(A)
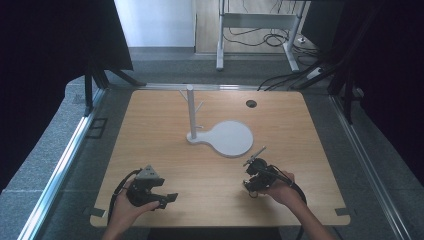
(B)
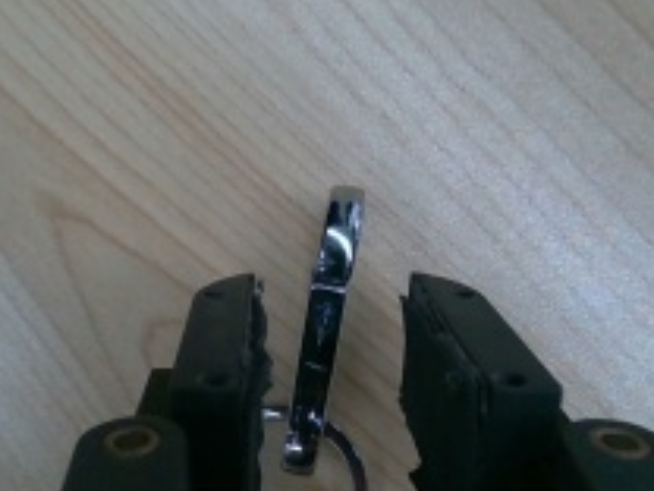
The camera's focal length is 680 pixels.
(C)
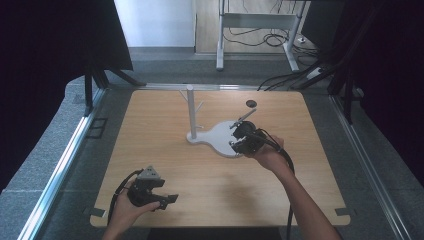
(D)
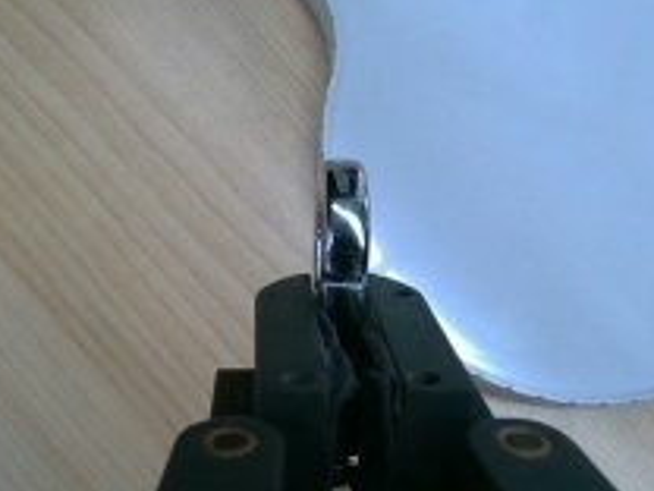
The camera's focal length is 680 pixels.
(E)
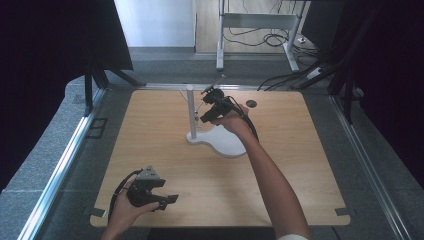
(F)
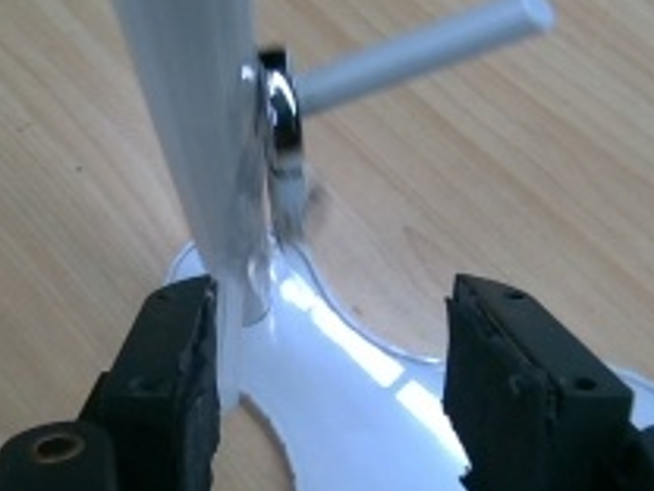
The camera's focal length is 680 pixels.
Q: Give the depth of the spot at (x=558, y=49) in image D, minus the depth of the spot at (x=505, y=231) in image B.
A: 4.8 inches
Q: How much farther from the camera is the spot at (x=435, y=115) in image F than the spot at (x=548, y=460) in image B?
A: 8.5 inches
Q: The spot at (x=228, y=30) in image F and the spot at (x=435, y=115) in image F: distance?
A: 8.0 inches
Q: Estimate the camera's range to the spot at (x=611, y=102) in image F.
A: 11.7 inches
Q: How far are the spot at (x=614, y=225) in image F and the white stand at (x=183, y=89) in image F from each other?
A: 8.6 inches
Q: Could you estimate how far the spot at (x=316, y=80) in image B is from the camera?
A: 5.1 inches
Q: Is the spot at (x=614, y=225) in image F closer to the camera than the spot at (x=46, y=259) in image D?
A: no
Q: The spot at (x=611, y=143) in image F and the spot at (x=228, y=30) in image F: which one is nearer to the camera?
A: the spot at (x=228, y=30) in image F
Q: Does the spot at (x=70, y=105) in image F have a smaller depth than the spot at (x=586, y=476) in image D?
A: no
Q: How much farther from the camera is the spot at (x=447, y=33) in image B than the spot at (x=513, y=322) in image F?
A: 1.6 inches
